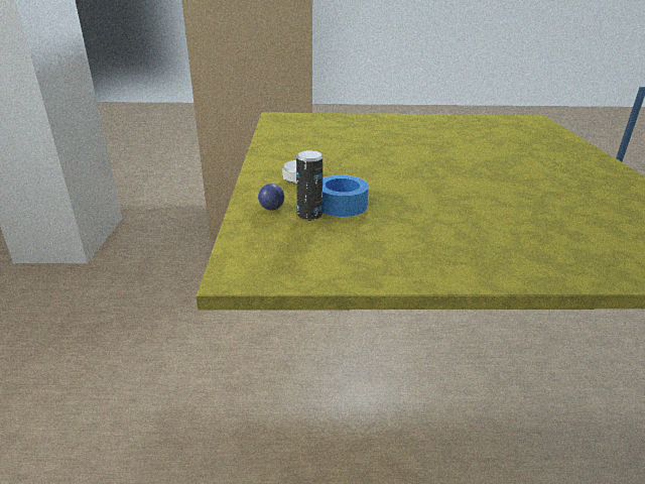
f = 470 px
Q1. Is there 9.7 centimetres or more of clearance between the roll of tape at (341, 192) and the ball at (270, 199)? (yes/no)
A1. No

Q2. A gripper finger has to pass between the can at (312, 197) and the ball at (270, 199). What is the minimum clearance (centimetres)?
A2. 3.3

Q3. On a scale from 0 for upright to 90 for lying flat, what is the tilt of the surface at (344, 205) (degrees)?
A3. 0

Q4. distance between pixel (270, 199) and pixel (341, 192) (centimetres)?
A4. 14.7

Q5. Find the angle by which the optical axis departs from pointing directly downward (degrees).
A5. 60

